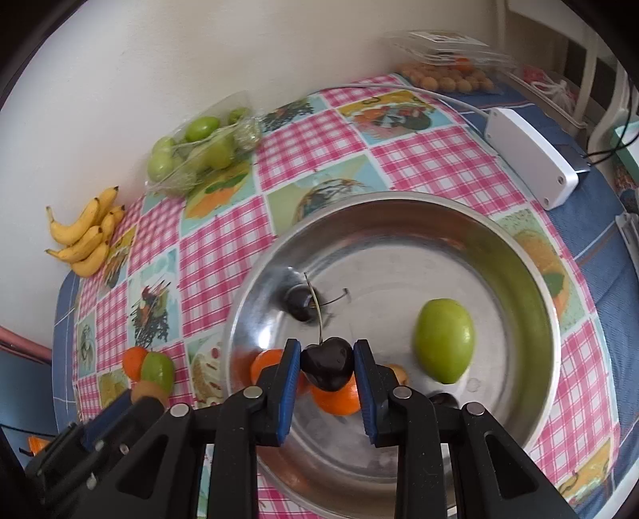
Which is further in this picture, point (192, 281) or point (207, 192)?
point (207, 192)

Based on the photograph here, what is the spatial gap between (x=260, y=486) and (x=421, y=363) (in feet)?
0.539

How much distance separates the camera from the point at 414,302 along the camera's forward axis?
170 mm

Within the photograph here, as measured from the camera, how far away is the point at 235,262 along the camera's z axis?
226 mm

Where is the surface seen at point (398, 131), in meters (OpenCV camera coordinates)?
(0.084, -0.168, 0.229)

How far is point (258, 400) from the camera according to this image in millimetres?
75

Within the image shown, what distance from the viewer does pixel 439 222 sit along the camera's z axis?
163mm

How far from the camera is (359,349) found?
4.29 inches

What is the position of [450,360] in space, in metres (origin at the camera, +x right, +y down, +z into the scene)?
(0.073, 0.046, 0.123)

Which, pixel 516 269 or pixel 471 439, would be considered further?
pixel 516 269

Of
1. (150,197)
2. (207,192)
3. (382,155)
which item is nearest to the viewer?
(382,155)

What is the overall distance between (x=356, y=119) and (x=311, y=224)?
0.616ft

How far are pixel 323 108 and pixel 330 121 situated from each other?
1.75 inches

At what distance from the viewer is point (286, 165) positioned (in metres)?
0.252

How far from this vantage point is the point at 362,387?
0.091m

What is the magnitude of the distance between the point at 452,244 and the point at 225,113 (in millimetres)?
363

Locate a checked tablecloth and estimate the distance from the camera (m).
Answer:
(224, 256), 0.234 m

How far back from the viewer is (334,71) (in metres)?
0.285

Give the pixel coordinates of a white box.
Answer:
(530, 160)
